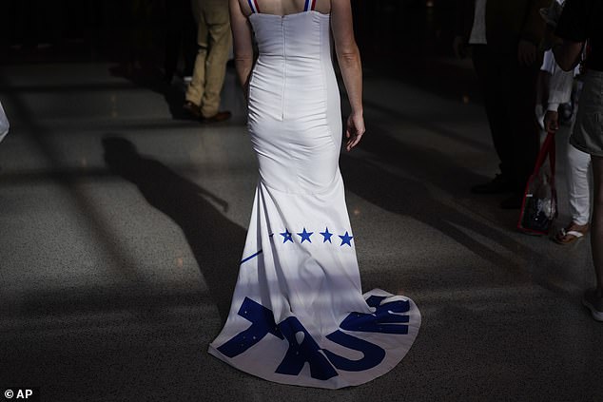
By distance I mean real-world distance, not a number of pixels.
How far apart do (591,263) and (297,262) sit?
4.81 feet

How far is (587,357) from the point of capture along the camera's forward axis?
2736mm

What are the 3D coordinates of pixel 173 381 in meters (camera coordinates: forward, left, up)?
(2.62, 0.43, -0.60)

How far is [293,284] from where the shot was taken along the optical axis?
2.87 meters

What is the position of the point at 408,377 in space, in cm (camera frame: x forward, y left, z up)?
(262, -36, -59)

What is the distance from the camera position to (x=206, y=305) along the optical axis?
125 inches

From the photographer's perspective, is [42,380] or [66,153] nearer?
[42,380]

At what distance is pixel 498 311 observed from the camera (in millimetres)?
3090

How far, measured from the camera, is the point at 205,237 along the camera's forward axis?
154 inches

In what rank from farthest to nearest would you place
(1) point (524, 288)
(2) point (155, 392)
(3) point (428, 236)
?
(3) point (428, 236)
(1) point (524, 288)
(2) point (155, 392)

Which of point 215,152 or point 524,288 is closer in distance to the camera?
point 524,288

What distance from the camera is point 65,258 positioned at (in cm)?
368

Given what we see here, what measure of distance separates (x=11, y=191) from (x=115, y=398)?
8.18 ft

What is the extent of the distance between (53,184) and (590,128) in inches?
126

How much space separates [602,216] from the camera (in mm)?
2902

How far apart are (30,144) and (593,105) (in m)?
4.11

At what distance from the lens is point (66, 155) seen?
5371 millimetres

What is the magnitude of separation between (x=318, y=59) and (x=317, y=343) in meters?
0.99

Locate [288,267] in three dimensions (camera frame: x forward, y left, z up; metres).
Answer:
(2.87, 0.05, -0.24)

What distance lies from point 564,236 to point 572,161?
0.37 meters

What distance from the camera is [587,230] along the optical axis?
381cm

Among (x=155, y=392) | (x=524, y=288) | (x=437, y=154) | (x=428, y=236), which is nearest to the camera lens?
(x=155, y=392)

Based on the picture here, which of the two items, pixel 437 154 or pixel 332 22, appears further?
pixel 437 154
